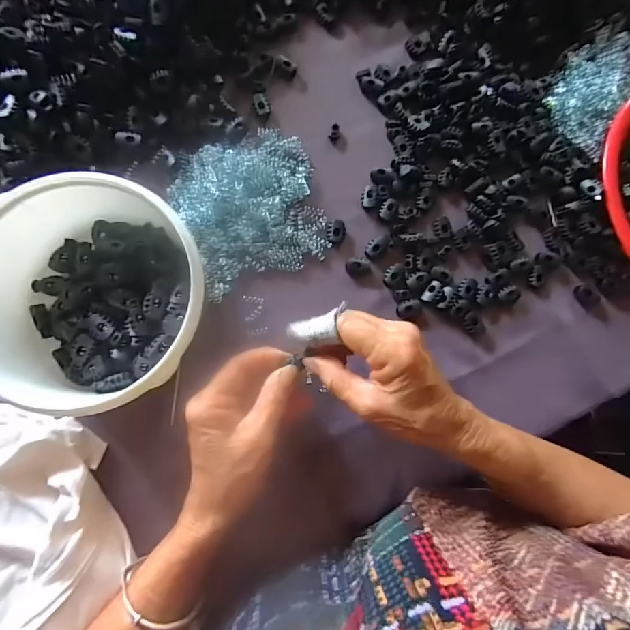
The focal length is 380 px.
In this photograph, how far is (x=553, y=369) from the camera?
0.365 m

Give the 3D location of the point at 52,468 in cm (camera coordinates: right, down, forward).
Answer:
(-19.3, 11.2, 28.0)

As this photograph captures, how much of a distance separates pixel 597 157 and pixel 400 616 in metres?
0.419

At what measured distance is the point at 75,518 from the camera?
0.278 meters

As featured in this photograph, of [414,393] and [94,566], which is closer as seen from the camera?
[414,393]

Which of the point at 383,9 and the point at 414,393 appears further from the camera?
the point at 383,9

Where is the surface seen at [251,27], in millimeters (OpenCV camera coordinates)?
(-62, -278, 353)

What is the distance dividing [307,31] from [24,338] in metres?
0.380

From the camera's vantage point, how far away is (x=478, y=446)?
0.833 feet

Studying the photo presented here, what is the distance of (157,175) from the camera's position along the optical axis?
0.340 meters

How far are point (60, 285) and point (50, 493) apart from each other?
159mm

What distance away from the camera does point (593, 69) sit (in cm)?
37.9

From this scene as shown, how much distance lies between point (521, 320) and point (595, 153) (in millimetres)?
182

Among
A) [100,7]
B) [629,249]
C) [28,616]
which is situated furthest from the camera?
[629,249]

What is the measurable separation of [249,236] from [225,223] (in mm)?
23

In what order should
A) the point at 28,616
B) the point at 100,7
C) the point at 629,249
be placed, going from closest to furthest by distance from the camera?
the point at 28,616 < the point at 100,7 < the point at 629,249

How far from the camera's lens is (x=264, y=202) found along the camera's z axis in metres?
0.333

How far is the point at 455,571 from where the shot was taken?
222 mm

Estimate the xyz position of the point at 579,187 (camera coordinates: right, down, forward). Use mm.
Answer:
(255, -125, 371)

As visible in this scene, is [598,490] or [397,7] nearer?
[598,490]

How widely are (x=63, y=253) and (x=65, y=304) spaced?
4.2 cm

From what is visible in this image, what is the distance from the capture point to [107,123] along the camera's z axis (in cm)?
31.9

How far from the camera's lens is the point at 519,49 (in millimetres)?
375
